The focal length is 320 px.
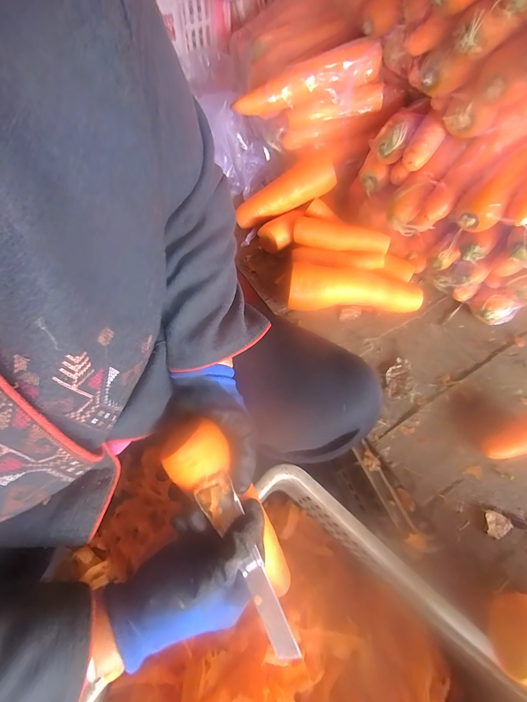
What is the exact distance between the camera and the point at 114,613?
25.8cm

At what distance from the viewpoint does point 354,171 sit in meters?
0.594

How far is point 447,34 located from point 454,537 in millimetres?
609

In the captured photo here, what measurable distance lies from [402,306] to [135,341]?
446mm

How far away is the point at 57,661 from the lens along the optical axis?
0.741ft

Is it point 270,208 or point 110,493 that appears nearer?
point 110,493

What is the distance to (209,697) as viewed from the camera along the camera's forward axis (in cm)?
36.0

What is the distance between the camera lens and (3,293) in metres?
0.150

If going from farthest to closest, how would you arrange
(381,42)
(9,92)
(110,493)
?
1. (381,42)
2. (110,493)
3. (9,92)

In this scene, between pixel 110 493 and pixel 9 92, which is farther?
pixel 110 493

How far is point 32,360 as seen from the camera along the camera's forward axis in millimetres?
164

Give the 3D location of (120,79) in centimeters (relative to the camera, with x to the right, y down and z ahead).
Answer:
(-6.1, -11.6, 13.8)

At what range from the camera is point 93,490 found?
0.962ft

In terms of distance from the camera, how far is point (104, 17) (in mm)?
126

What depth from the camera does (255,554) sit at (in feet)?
1.019

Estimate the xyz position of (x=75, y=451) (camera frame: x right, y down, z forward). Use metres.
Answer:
(-0.114, 0.061, 0.196)

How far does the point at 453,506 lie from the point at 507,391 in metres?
0.201

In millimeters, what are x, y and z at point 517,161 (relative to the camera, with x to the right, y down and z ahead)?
(328, -244, 416)

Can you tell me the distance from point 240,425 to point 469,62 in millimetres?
508

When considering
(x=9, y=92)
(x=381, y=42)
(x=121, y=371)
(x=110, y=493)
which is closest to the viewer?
(x=9, y=92)

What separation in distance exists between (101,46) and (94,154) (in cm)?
3.9

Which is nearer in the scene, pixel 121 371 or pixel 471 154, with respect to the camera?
pixel 121 371

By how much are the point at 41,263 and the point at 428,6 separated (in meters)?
0.523
